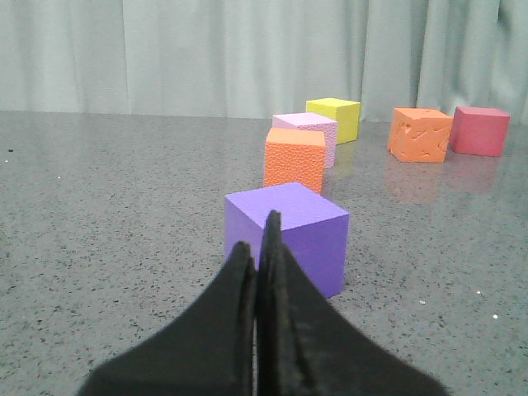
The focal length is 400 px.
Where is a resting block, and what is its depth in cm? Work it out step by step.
Location: (479, 131)
Edge pixels: (477, 154), (481, 108)
Apparent size = sqrt((481 - 477)^2 + (154 - 108)^2) = 46 px
Physical size: about 6.9 cm
Depth = focal length * physical size / apparent size = 400 * 6.9 / 46 = 60.0 cm
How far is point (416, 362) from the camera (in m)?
0.219
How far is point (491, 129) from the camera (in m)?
0.579
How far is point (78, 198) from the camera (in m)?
0.402
